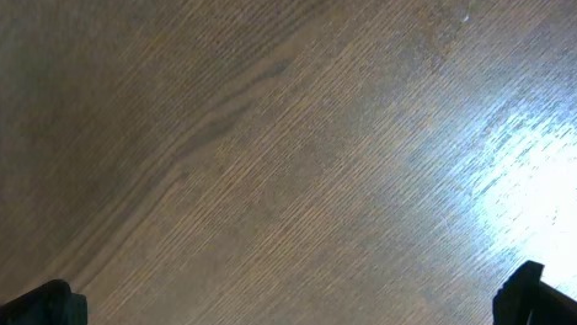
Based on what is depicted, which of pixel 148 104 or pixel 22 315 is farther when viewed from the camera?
pixel 148 104

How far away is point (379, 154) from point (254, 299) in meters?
0.130

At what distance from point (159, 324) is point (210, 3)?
0.719ft

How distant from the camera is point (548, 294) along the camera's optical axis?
82 millimetres

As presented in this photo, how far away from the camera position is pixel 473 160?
269mm

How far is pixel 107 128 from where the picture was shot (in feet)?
0.842

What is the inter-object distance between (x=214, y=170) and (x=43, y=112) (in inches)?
4.67

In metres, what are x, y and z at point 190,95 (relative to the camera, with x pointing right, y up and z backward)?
(-0.064, 0.044, -0.256)

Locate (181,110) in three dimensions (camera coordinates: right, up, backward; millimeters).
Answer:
(-70, 34, -257)

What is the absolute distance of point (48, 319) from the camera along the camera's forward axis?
0.258 feet

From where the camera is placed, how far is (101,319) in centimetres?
27.2

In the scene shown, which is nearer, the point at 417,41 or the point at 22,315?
the point at 22,315

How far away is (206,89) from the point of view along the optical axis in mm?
256

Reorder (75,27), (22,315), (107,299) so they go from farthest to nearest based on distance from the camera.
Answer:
(107,299) → (75,27) → (22,315)

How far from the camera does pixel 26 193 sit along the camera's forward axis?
0.260 metres

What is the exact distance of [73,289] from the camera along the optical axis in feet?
0.289

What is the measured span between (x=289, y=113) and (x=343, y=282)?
0.396 feet

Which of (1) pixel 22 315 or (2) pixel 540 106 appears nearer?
(1) pixel 22 315

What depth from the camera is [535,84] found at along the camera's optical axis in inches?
10.41

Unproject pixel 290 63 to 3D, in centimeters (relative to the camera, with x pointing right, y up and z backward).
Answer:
(0.1, 6.4, -25.7)

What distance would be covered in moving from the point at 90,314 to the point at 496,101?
1.017 ft

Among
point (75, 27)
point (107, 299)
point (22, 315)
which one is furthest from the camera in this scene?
point (107, 299)

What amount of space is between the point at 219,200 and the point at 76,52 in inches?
5.23
